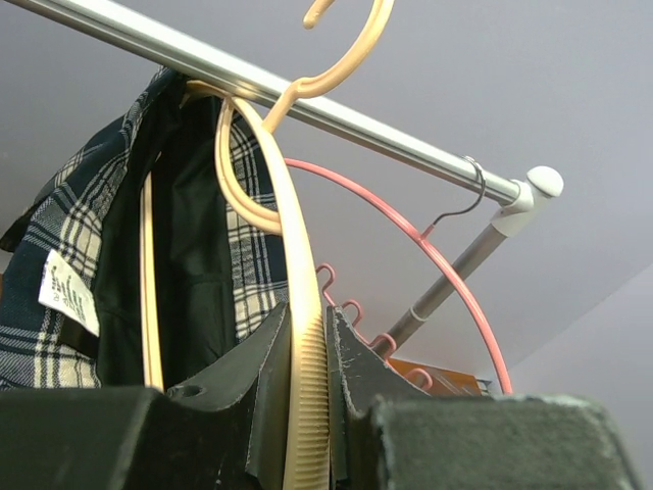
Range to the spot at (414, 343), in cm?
90.5 centimeters
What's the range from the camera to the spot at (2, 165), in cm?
54.6 centimeters
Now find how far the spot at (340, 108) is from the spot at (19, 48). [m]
0.450 meters
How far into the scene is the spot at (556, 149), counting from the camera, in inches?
23.8 inches
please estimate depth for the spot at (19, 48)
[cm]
45.9 centimeters
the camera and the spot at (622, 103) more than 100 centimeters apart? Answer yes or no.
no
